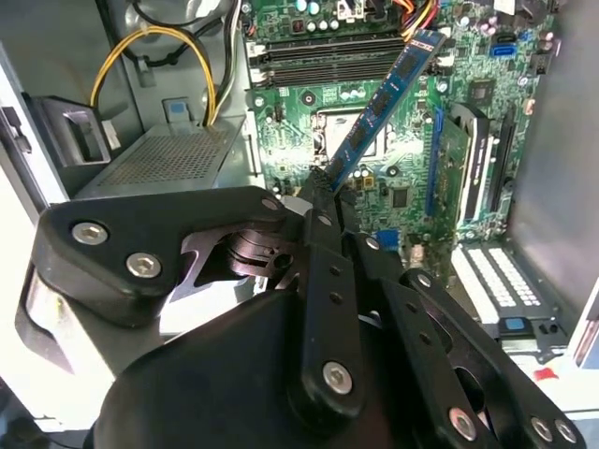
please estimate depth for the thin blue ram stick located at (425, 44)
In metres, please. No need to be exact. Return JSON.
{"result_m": 0.14}
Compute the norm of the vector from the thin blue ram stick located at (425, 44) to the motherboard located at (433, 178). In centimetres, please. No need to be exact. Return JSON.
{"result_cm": 22}
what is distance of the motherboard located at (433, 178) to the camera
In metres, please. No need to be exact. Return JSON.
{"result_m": 0.34}
